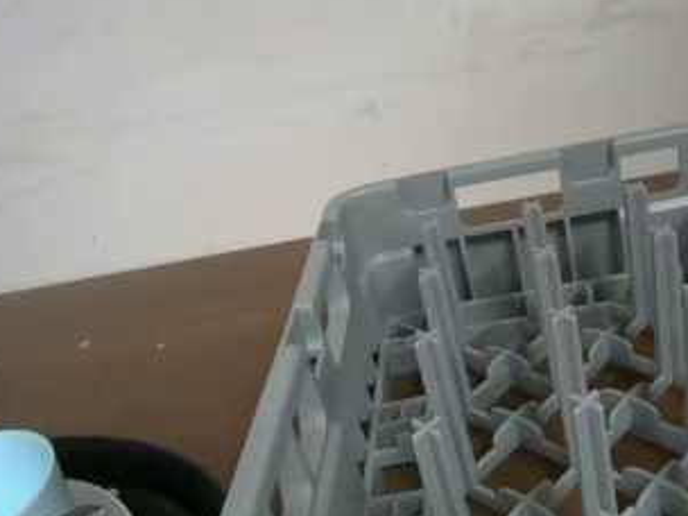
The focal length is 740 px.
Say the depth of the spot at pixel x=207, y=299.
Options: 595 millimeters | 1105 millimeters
595 millimeters
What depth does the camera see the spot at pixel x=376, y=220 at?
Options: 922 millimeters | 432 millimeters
432 millimeters
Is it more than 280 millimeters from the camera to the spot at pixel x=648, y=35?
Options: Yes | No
Yes
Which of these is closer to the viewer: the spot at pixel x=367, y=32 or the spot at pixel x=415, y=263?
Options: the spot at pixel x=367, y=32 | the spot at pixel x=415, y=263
the spot at pixel x=415, y=263
